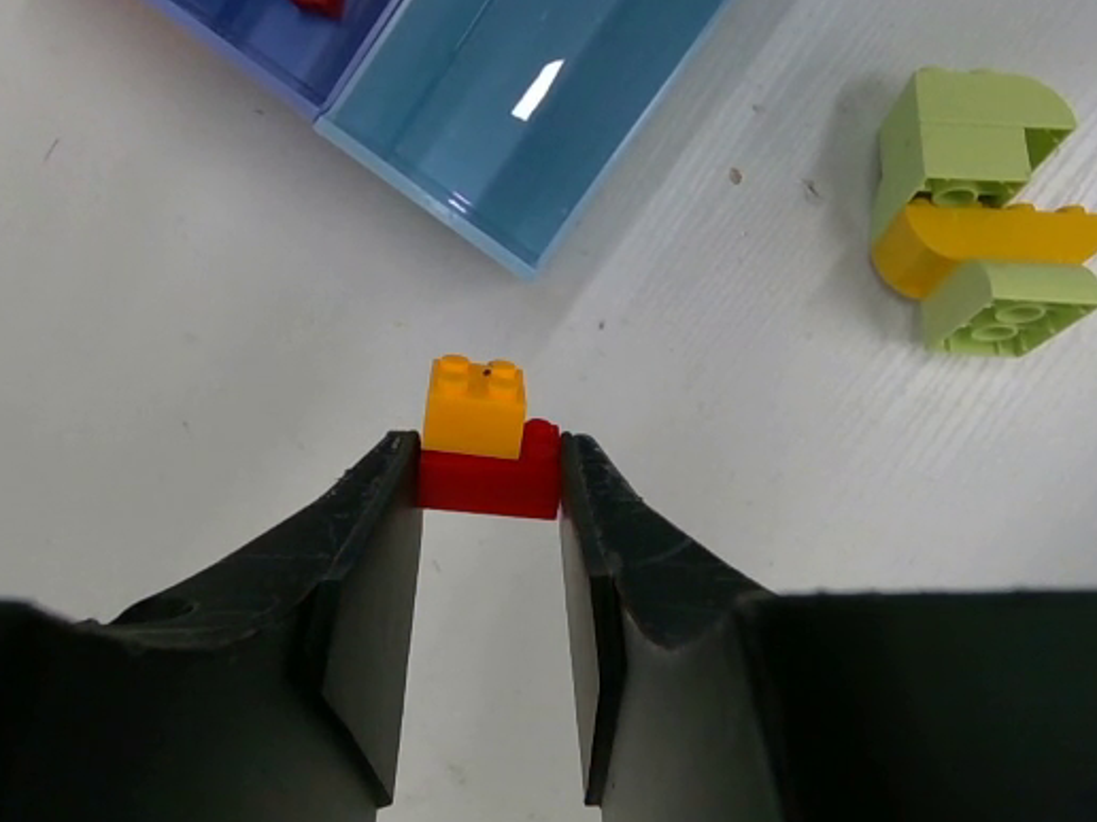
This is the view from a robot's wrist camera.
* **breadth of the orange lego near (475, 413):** 0.6 inches
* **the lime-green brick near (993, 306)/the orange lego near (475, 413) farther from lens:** The lime-green brick
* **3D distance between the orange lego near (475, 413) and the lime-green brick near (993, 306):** 7.6 inches
